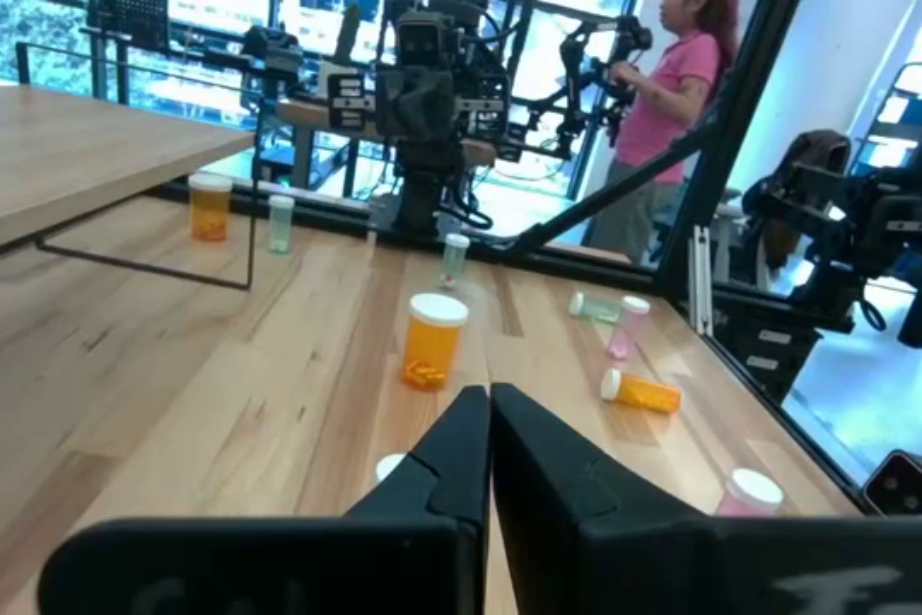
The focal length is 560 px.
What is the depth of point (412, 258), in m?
0.71
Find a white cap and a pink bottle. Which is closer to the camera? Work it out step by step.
White cap: pixel (439, 310), depth ≈ 41.8 cm
Pink bottle: pixel (755, 494), depth ≈ 29.5 cm
Depths: 29.5 < 41.8
Closer: pink bottle
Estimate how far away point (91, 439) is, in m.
0.32
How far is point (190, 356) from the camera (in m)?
0.41
